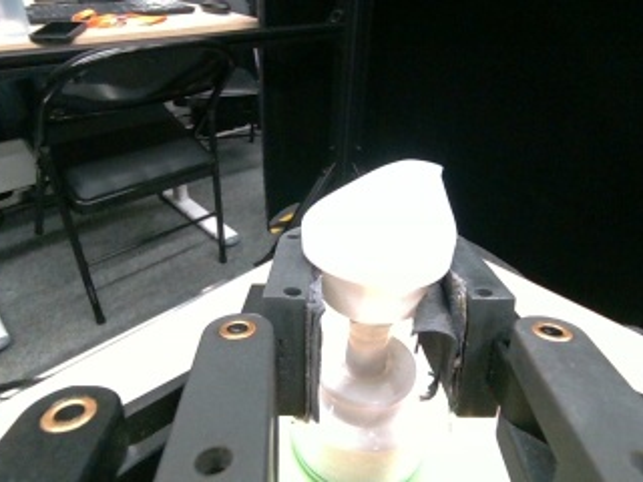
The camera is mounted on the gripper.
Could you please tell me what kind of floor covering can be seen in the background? Grey carpet
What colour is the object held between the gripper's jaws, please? White
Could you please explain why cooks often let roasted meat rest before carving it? Resting helps the meat keep more of its juices when it is cut.
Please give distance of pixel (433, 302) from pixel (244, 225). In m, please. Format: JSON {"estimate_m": 1.62}
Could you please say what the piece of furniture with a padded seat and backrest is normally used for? It is normally used for sitting on.
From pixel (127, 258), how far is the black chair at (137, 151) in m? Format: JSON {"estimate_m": 0.47}
